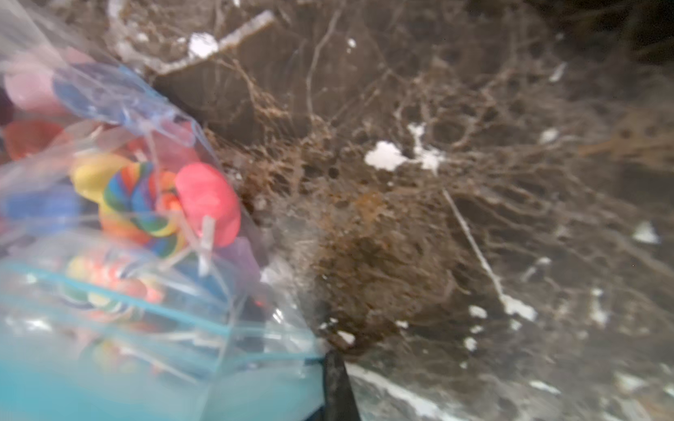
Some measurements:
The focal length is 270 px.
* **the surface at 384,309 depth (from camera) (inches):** 4
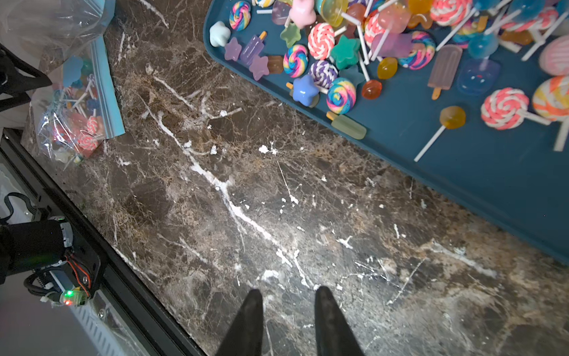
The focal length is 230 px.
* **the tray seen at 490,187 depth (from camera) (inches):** 6
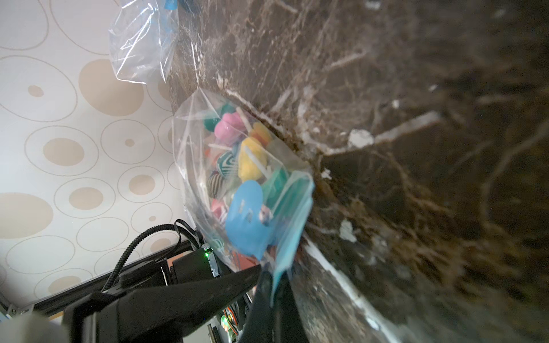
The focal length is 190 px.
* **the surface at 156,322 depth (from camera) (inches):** 4
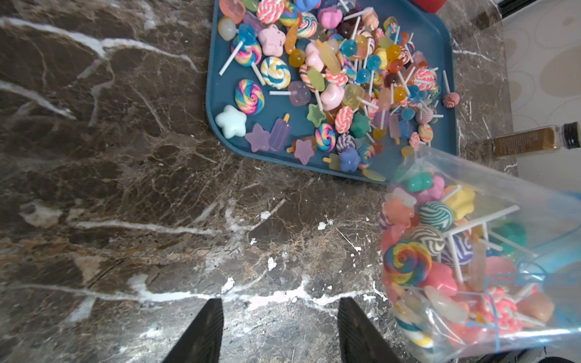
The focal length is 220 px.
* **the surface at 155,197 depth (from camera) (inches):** 6
